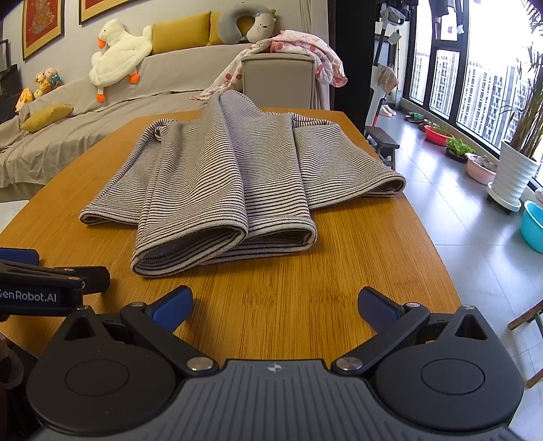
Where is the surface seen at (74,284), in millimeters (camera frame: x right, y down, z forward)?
(-108, 29, 103)

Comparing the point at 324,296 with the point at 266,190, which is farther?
the point at 266,190

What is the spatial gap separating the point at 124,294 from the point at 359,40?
1.390m

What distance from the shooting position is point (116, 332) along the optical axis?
7.1 cm

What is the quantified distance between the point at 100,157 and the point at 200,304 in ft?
1.188

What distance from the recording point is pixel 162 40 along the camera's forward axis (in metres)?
1.136

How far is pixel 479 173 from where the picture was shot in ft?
4.638

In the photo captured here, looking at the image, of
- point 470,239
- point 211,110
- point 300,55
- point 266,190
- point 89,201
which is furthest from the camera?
point 470,239

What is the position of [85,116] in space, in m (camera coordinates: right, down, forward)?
(-1.111, -0.667, 1.064)

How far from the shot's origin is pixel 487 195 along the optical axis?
132.3 cm

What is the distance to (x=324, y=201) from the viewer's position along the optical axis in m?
0.221

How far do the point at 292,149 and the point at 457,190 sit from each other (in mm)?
1617

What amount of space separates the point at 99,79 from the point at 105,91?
0.106 m

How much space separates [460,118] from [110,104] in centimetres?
322.4

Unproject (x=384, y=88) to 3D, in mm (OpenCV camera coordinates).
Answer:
(726, -937, 1370)

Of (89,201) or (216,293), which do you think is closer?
(216,293)

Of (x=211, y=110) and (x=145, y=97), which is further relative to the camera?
(x=145, y=97)

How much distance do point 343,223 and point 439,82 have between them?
10.925ft

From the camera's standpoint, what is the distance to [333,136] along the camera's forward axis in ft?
1.101

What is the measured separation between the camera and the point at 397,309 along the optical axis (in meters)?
0.087

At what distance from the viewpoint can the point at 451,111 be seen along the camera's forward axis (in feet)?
6.931

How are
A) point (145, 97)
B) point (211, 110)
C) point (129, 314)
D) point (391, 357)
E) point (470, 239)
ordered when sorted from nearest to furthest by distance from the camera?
1. point (391, 357)
2. point (129, 314)
3. point (211, 110)
4. point (470, 239)
5. point (145, 97)

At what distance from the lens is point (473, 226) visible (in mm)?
1070
